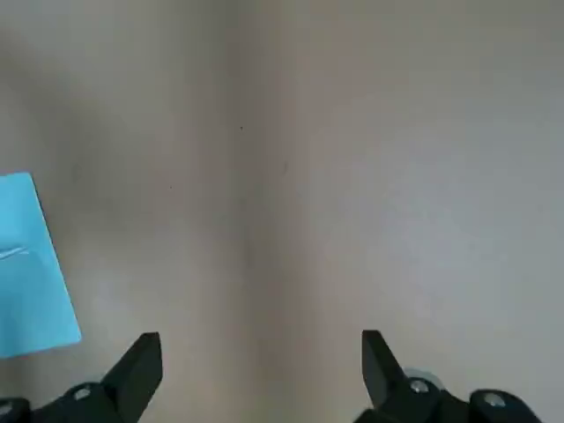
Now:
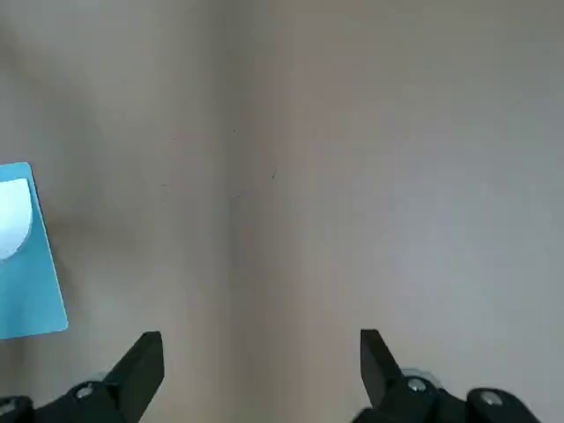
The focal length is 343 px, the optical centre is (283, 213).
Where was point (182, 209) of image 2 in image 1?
[192, 207]
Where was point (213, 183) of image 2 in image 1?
[223, 179]
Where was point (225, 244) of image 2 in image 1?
[238, 240]
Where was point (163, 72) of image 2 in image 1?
[164, 66]
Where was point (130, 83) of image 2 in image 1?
[130, 79]
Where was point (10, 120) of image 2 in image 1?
[6, 124]
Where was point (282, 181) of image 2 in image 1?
[293, 173]
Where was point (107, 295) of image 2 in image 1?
[121, 300]
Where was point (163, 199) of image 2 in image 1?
[172, 198]
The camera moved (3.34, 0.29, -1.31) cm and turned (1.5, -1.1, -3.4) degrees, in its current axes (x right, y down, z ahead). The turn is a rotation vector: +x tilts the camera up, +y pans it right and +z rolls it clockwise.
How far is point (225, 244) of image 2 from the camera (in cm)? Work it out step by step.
Match in image 1: (238, 240)
Lens distortion: small
Corrected for the turn = (238, 240) rotated by (-1.5, 1.1, 3.4) degrees = (243, 246)
Disparity in x = 243 - 225 = 18 px
Pixels from centre = 243 - 283 = -40 px
Depth = (focal length * move right - pixels from centre * move ahead) / disparity = (343 * 3.34 - (-40) * (-1.31)) / 18 = (1145.62 - 52.4) / 18 = 1093.22 / 18 = 60.7 cm
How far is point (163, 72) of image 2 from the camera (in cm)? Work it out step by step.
Match in image 1: (164, 66)
Lens distortion: small
Corrected for the turn = (164, 66) rotated by (-1.5, 1.1, 3.4) degrees = (181, 71)
Disparity in x = 181 - 163 = 18 px
Pixels from centre = 181 - 283 = -102 px
Depth = (focal length * move right - pixels from centre * move ahead) / disparity = (343 * 3.34 - (-102) * (-1.31)) / 18 = (1145.62 - 133.62) / 18 = 1012 / 18 = 56.2 cm
